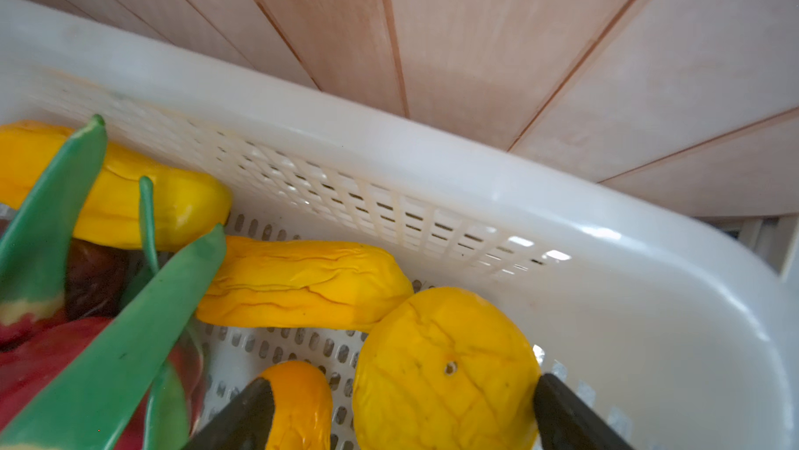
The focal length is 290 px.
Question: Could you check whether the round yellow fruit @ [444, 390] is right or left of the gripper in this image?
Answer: right

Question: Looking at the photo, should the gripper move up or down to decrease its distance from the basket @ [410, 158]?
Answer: up

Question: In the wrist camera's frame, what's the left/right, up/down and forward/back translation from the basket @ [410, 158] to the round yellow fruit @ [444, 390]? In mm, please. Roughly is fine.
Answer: right: 11; down: 63; forward: 11

